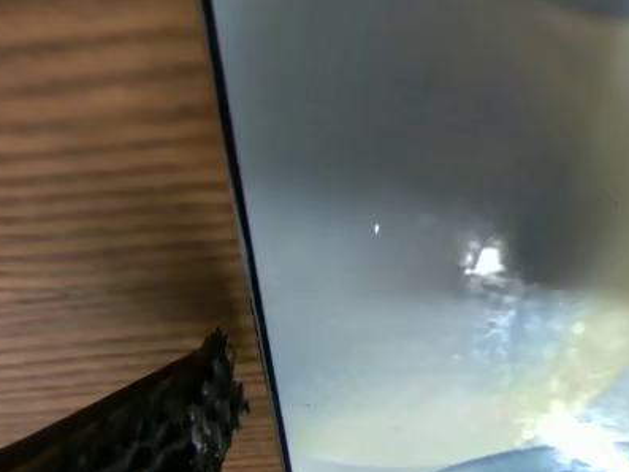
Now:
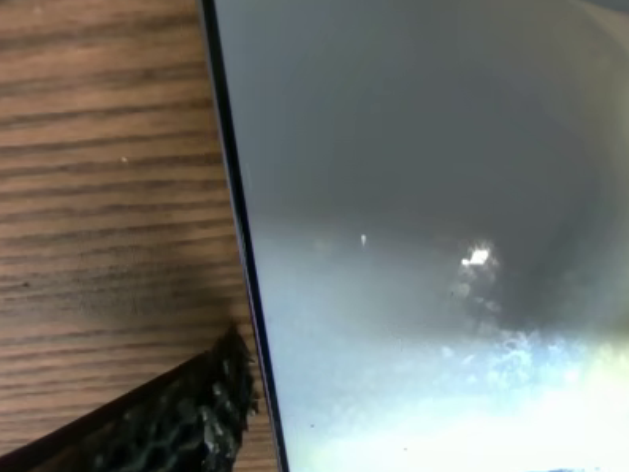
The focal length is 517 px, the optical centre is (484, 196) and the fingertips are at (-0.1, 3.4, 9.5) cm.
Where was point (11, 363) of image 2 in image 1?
[52, 366]
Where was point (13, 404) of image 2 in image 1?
[54, 404]
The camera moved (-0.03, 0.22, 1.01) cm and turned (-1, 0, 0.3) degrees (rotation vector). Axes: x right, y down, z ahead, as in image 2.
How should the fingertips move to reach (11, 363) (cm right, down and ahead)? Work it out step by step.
Match in image 1: (52, 366)
Lens distortion: small
Corrected for the turn = (52, 366) rotated by (1, 0, -0.3) degrees = (55, 358)
Shift in x = 55 - 11 = 44 px
Pixels from centre = 55 - 484 = -429 px
Depth = (focal length * move right - pixels from centre * move ahead) / shift = (517 * (-0.03) - (-429) * 1.01) / 44 = (-15.51 - (-433.29)) / 44 = 417.78 / 44 = 9.5 cm
Right of the camera = (x - centre x) * depth / focal length = (11 - 484) * 9.5 / 517 = -8.7 cm
Down from the camera = (y - centre y) * depth / focal length = (363 - 196) * 9.5 / 517 = 3.1 cm
Offset = (right, down, depth) - fingertips = (-8.7, 3.1, 9.5) - (-0.1, 3.4, 9.5) = (-8.6, -0.3, 0.0) cm
Is that point where the fingertips would close? no
